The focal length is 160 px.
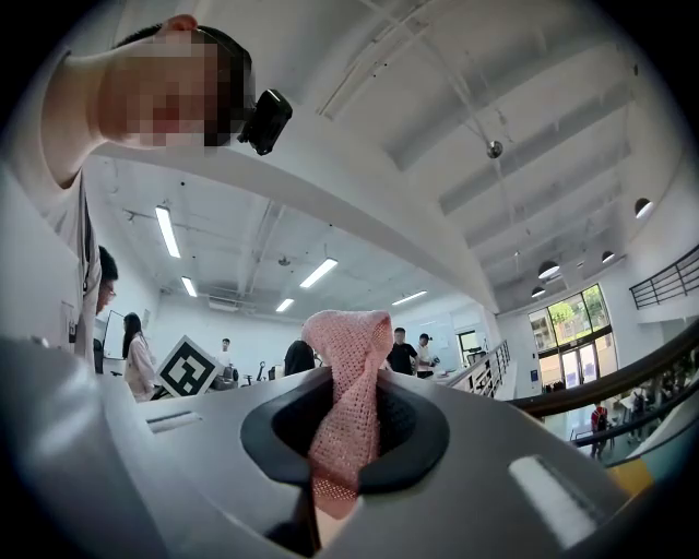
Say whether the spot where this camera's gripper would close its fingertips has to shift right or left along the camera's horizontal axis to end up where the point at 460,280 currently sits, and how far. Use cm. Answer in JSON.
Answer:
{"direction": "right", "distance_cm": 172.4}

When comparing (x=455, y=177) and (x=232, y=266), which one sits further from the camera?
(x=232, y=266)

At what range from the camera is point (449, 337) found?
4864mm

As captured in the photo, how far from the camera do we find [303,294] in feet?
20.688

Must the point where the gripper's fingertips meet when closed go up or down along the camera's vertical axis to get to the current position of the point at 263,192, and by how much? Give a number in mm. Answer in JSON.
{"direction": "up", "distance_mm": 608}

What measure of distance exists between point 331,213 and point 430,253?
44.28 inches

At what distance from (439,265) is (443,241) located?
0.658m

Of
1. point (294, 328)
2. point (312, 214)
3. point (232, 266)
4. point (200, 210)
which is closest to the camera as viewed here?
point (312, 214)

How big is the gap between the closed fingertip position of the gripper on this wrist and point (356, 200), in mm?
1145

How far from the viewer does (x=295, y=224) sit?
3.128 metres

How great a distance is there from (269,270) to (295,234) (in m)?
1.806

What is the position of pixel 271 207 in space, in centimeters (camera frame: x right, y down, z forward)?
(-130.2, -131.3, 253.0)

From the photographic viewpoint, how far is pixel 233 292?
200.68 inches

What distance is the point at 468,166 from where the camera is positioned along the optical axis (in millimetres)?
2131

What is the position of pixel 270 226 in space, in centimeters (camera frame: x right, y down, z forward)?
(-149.3, -112.6, 292.6)

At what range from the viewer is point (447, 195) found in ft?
9.025

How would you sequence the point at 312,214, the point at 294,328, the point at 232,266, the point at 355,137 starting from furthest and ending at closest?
the point at 294,328, the point at 232,266, the point at 355,137, the point at 312,214

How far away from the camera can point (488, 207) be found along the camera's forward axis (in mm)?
2879

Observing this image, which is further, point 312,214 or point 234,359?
point 234,359

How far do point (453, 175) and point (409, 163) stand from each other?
42.30 inches

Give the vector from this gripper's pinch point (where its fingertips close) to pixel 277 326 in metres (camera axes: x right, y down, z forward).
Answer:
(-2.679, 1.573, 5.891)

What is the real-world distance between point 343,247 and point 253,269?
2.511 meters

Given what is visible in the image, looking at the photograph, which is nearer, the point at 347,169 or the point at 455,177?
the point at 347,169

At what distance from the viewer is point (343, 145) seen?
1.308 meters

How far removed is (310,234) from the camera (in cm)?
345.5

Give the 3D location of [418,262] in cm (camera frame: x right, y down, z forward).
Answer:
(77.0, -24.1, 170.2)

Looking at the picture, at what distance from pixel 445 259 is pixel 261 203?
2888 millimetres
